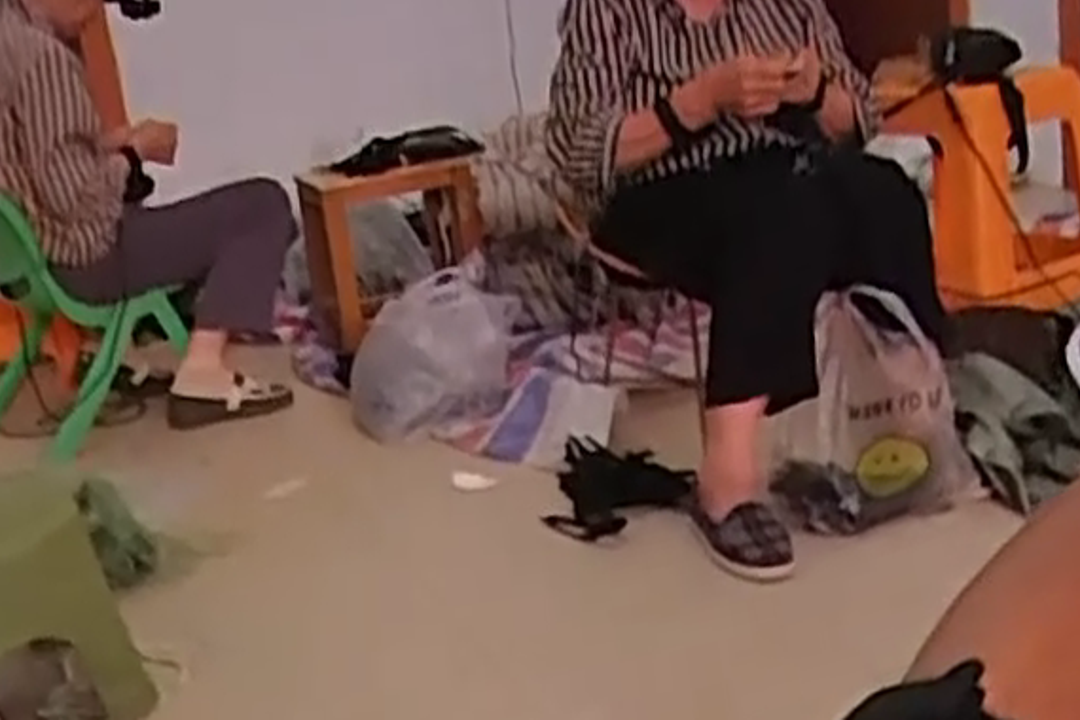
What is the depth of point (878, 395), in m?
1.685
